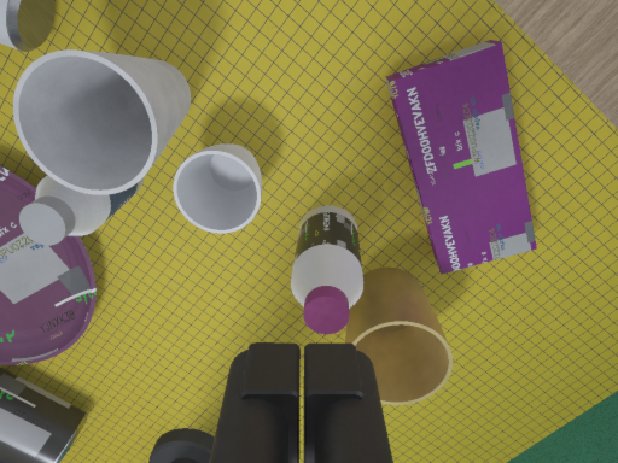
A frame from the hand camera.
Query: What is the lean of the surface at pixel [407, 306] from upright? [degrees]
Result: 3
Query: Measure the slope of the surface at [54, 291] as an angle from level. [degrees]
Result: 0
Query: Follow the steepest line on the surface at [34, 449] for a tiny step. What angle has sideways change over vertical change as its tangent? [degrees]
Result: 56
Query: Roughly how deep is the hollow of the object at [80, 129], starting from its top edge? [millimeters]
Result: 114
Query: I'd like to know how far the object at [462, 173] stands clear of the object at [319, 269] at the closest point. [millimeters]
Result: 57
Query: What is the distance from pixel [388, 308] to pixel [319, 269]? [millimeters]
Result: 77
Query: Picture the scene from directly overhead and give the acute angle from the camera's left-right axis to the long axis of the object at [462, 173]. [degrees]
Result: 71
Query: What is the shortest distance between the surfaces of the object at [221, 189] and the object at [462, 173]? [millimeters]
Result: 112
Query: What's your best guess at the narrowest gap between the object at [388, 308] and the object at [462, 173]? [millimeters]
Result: 22
